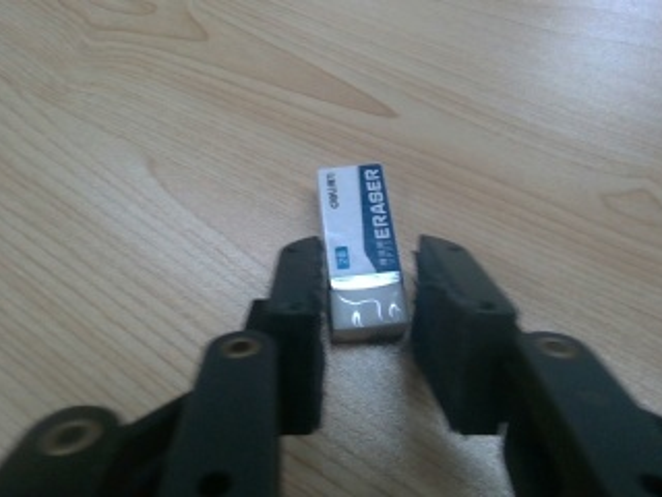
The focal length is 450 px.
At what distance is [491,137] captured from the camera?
134 millimetres

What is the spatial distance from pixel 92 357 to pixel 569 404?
0.10 meters

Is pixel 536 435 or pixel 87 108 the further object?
pixel 87 108

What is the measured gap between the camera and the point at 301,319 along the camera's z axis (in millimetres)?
72

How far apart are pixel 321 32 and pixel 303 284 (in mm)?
111

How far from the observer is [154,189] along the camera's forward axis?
129mm

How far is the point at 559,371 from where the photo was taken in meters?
0.06

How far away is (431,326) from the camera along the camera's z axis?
0.08 meters

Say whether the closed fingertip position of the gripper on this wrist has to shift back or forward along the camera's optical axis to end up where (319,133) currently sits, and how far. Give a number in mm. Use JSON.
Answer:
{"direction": "forward", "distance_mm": 24}

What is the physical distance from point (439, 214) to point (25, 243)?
11.4 cm

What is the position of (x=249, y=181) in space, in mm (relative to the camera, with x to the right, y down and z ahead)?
(-23, -19, 129)

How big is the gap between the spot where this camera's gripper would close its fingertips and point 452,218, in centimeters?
3.1

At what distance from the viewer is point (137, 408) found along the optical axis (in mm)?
104

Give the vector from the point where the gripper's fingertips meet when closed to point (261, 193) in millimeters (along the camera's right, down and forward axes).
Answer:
(-28, -24, 15)

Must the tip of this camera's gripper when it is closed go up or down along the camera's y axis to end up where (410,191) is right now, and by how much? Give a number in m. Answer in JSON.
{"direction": "up", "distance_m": 0.024}

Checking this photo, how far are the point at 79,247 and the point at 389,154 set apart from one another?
9.1cm

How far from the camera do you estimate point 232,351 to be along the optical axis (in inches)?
2.66

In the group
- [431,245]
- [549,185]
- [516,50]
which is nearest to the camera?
[431,245]

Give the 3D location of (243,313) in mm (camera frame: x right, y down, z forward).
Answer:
(-22, 16, 113)

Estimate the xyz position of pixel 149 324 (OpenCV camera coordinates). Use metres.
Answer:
(-0.045, 0.019, 0.112)

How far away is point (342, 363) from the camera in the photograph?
10.7cm

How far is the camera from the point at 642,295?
112mm

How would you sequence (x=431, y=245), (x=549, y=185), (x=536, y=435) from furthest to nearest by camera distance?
1. (x=549, y=185)
2. (x=431, y=245)
3. (x=536, y=435)

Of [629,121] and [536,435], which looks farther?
[629,121]

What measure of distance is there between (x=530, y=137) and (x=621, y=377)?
0.07 meters

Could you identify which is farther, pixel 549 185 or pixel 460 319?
pixel 549 185

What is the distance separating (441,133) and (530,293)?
0.175 ft
